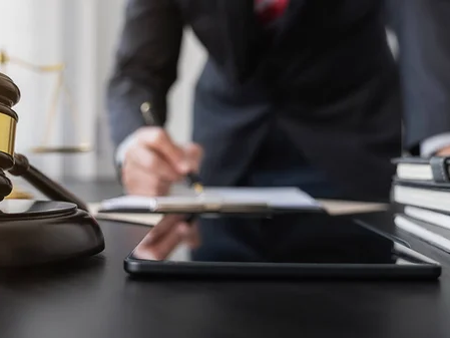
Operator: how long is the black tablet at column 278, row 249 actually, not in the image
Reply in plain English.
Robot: I'd guess 23.1 cm.
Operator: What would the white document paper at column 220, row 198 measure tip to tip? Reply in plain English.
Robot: Looks like 24.1 cm.
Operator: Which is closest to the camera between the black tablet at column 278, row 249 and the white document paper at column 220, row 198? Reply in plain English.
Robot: Going with the black tablet.
